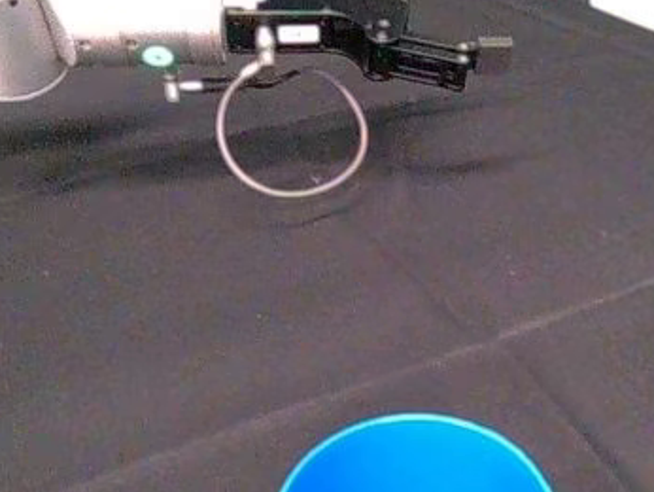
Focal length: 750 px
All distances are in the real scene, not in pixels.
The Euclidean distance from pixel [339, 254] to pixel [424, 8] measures 0.437 m.
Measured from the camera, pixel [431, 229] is 0.412 m away.
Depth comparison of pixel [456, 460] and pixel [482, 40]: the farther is pixel [482, 40].
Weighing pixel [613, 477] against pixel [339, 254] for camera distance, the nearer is pixel [613, 477].
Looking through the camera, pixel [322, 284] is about 0.378 m away.
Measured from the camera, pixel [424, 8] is 0.757 m away.
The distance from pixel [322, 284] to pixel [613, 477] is 0.173 m.
